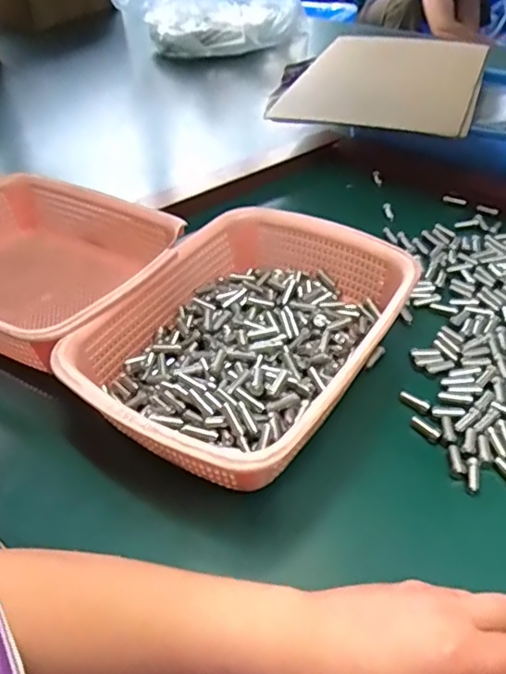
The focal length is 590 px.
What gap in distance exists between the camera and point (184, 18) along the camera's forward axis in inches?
47.02

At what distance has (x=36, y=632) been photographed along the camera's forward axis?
302 mm

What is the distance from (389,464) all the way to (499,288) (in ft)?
0.826

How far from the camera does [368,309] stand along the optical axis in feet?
1.894

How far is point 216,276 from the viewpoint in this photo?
611 millimetres

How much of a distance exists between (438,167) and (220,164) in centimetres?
74.4

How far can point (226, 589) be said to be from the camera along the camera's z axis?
0.326 meters

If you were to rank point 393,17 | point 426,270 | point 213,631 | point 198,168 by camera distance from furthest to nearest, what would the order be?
point 393,17, point 198,168, point 426,270, point 213,631

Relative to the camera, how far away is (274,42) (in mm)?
1226

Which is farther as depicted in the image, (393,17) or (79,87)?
(393,17)

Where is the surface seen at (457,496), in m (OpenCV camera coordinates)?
(0.152, 0.118, 0.444)

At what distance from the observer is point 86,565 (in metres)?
0.338

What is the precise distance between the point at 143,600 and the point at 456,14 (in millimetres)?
2766

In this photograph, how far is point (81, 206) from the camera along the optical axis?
72.7 centimetres

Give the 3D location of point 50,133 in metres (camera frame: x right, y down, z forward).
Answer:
(-0.407, -0.409, 1.172)

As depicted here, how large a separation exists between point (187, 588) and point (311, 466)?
0.164 meters

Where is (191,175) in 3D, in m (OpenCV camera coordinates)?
(-0.146, -0.386, 1.399)

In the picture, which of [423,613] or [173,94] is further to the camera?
[173,94]

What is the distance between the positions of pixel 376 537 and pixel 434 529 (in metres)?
0.042

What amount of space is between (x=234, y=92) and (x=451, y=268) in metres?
0.829

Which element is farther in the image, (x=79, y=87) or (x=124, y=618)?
(x=79, y=87)

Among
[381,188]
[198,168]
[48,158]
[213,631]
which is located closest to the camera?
[213,631]

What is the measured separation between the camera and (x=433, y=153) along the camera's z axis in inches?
30.00
